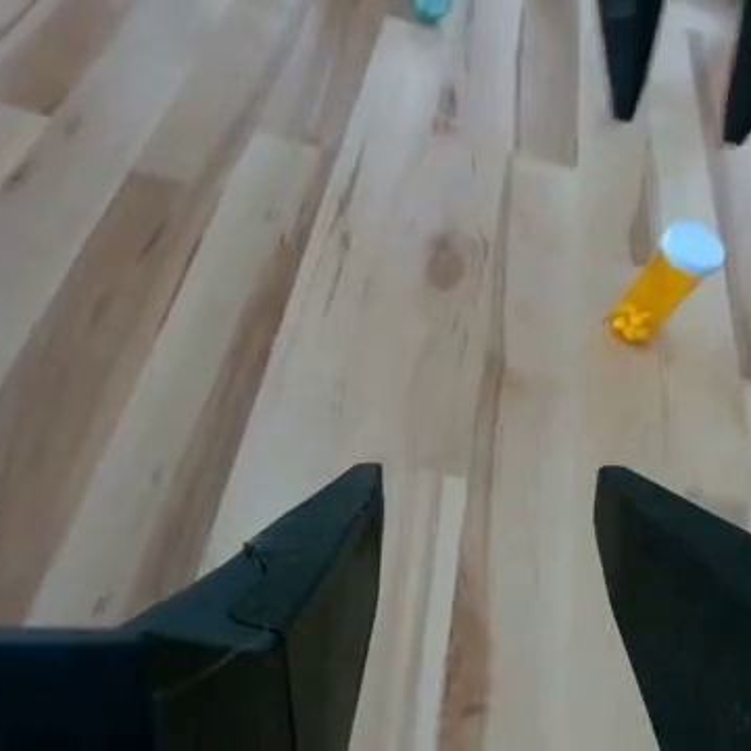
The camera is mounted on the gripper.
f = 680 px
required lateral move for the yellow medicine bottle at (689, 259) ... Right
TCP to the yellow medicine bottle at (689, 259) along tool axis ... 0.188 m
